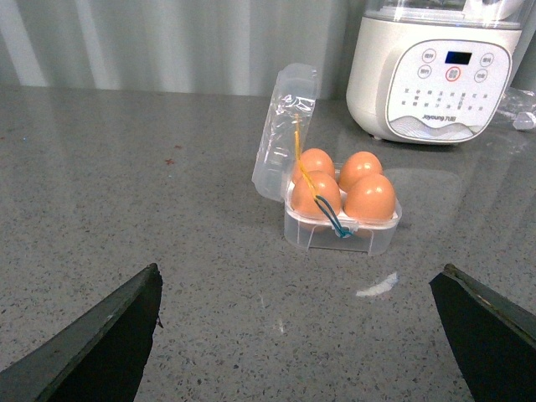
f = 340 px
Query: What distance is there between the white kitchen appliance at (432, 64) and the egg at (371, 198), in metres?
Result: I get 0.258 m.
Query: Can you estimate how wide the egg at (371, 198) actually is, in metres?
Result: That'd be about 0.039 m.
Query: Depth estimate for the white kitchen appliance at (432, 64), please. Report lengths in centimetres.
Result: It's about 41.4 cm away.
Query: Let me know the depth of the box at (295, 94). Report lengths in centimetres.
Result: About 22.5 cm from the camera.
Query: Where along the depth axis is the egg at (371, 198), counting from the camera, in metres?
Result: That's 0.264 m.
